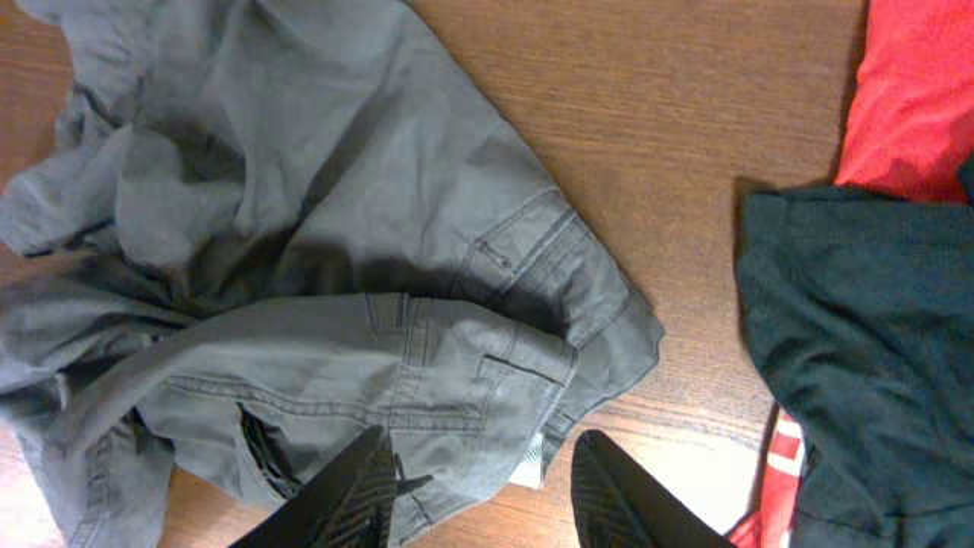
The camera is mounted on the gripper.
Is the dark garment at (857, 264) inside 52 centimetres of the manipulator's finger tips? yes
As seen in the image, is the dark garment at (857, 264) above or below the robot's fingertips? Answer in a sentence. The dark garment at (857, 264) appears above the robot's fingertips in the image.
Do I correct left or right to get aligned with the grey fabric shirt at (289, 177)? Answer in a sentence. To line up with the grey fabric shirt, the gripper must shift left.
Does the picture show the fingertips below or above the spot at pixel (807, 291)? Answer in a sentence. The fingertips appear below the spot at pixel (807, 291) in the picture.
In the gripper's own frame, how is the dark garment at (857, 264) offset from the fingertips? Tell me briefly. Go 21.2 centimetres right, 4.0 centimetres down and 18.5 centimetres forward.
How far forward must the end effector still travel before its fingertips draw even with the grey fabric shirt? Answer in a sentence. The approach-axis offset between the TCP and the grey fabric shirt is 24.1 centimetres.
